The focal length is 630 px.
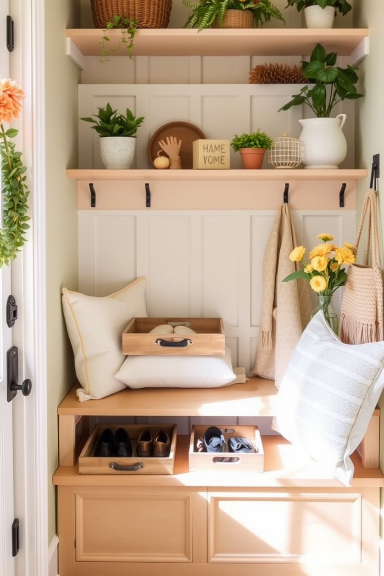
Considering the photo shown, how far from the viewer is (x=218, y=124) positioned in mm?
2772

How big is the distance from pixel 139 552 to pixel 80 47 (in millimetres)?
2031

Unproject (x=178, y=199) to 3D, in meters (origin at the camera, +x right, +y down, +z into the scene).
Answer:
(-0.06, -0.39, 2.76)

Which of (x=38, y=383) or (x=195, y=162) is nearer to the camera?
(x=38, y=383)

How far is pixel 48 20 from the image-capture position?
2186 millimetres

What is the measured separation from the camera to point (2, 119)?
5.02 feet

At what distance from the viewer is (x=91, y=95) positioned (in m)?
2.76

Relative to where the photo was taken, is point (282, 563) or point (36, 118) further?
point (282, 563)

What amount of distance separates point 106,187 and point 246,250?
2.20 ft

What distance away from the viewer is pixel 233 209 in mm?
2759

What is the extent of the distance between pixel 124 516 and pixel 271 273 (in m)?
1.13

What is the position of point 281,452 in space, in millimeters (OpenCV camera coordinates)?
(356, 655, 2534)

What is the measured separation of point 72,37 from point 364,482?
79.8 inches

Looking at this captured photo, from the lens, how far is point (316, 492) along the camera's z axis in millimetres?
2352

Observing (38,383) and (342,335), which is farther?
(342,335)

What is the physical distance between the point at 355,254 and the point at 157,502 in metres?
1.20

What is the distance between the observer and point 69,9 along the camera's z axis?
2541 millimetres

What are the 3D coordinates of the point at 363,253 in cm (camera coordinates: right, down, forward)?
(70, -14, 259)

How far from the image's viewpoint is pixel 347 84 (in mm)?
2450

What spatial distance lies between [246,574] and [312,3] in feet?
7.32

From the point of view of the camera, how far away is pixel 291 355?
2599 millimetres
